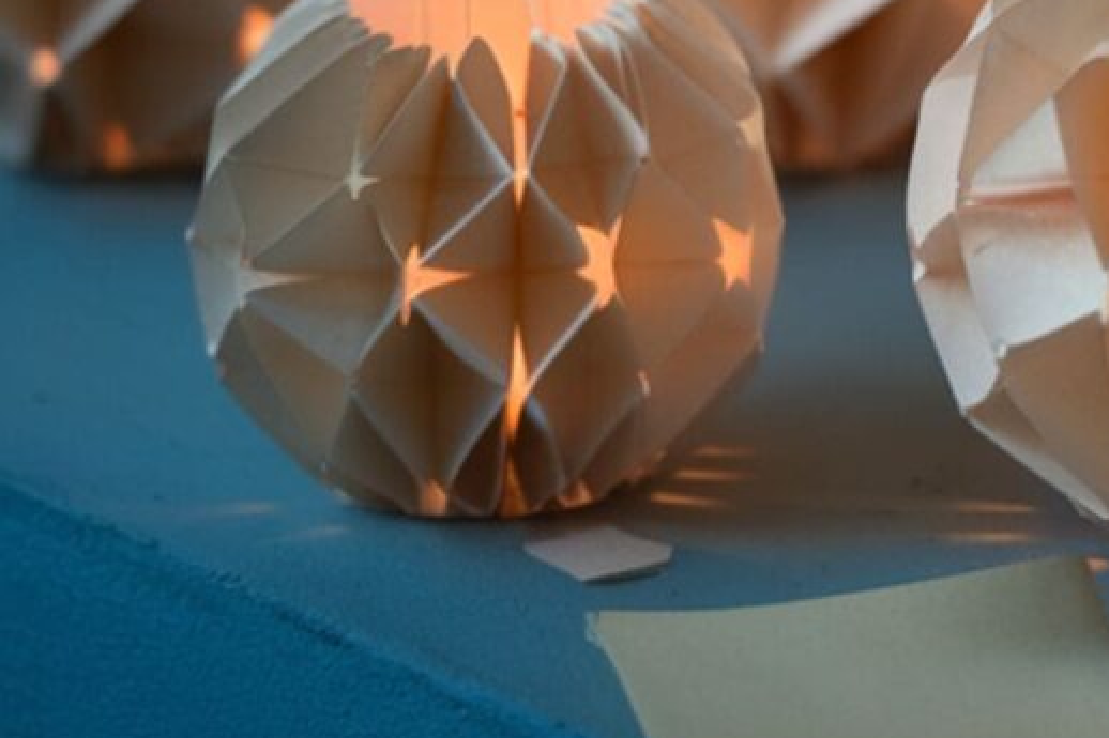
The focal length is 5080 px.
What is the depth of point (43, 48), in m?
0.892
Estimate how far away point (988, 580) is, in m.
0.718
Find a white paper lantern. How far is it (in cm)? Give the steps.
Location: (484, 229)
Edges: (217, 362), (756, 99)
Size in pixels = sqrt((756 - 217)**2 + (362 - 99)**2) = 600 px
True size ~ 8.7 cm
Depth = focal length * true size / size in pixels = 5080 * 8.7 / 600 = 73.7 cm
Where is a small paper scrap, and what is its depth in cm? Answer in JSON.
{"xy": [893, 683], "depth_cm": 69.1}
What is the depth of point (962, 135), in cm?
72.4
